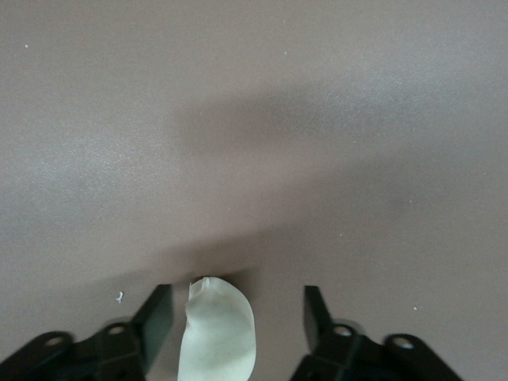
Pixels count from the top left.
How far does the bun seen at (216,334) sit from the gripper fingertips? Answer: 0.016 m
